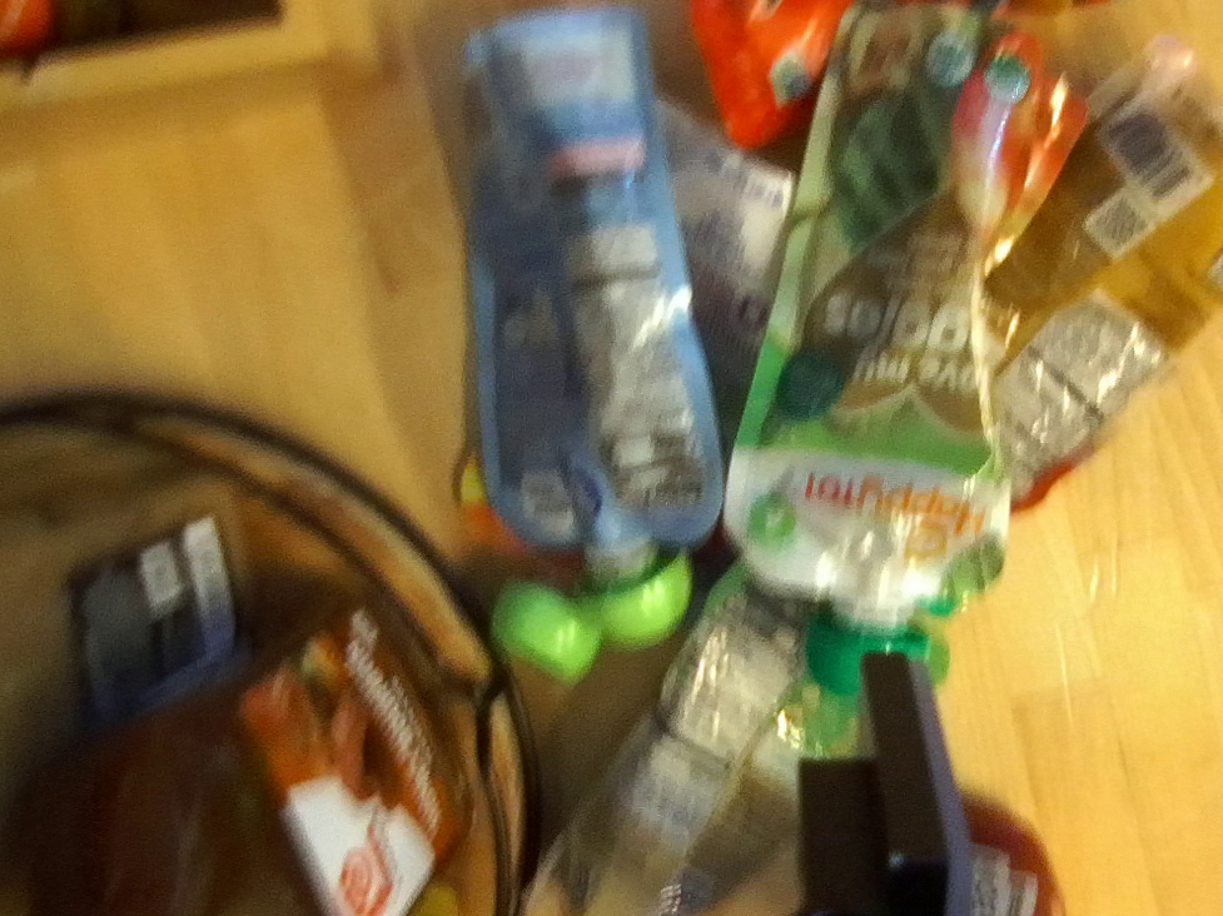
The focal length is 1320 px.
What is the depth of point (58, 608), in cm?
27.7
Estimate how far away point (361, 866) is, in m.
0.30
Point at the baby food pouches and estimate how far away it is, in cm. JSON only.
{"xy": [598, 288], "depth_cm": 31.8}
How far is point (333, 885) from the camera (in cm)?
28.8
